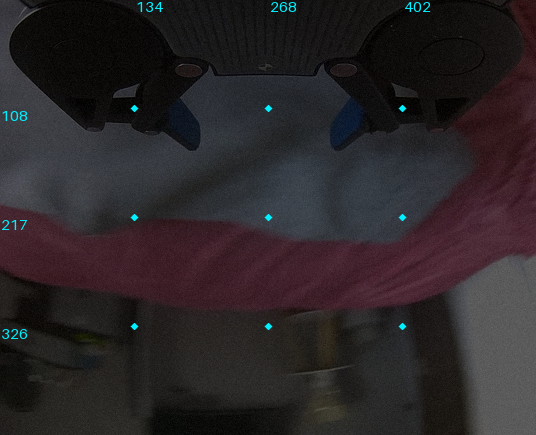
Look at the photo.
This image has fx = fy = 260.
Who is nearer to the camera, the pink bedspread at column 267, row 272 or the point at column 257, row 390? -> Going with the pink bedspread at column 267, row 272.
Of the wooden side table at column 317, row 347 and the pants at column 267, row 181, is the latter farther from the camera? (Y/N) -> N
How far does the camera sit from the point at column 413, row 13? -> Estimated at 3.6 cm.
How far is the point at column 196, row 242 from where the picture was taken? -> The point at column 196, row 242 sits about 33.8 cm away.
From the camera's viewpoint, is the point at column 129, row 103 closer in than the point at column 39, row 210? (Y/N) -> Y
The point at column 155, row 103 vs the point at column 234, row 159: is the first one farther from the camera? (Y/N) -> N
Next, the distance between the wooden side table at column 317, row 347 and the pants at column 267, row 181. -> About 204.6 cm apart.
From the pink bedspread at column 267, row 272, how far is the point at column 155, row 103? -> Somewhere around 37.9 cm.
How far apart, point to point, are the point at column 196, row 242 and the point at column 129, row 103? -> Roughly 27.4 cm.
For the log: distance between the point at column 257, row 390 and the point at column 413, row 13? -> Approximately 202.5 cm.
